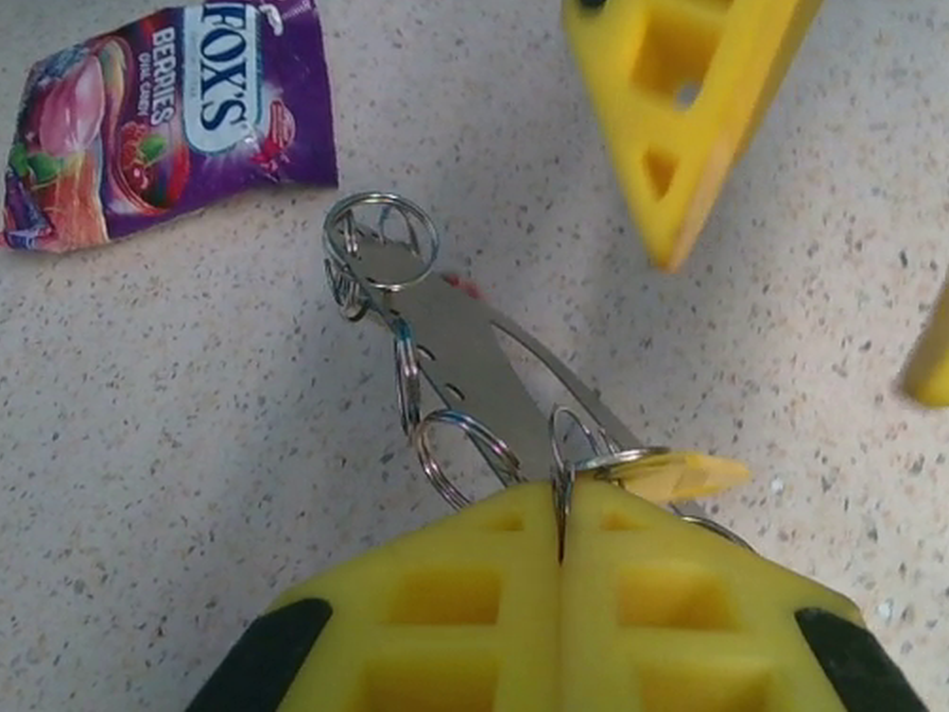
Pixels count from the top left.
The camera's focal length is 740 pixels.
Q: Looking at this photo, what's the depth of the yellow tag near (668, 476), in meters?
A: About 0.119 meters.
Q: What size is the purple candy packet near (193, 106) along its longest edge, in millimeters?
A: About 145 millimeters, I think.
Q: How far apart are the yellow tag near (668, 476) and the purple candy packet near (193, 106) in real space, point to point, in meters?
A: I'd say 0.277 meters.
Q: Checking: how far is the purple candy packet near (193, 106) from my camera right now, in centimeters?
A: Approximately 31.2 centimeters.
